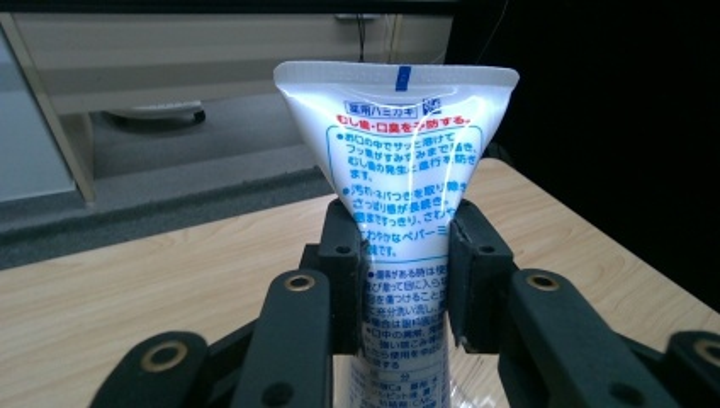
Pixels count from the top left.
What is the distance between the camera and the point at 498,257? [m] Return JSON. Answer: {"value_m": 0.076}
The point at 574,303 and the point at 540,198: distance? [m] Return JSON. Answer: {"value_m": 0.522}
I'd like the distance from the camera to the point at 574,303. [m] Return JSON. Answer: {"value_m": 0.065}
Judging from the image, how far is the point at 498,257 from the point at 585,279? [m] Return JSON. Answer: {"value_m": 0.416}
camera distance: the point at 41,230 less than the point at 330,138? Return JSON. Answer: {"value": false}
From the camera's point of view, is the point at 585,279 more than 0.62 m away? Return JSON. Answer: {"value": false}
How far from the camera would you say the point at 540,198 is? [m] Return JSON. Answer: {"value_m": 0.535}
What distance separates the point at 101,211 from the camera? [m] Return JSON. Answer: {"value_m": 1.235}
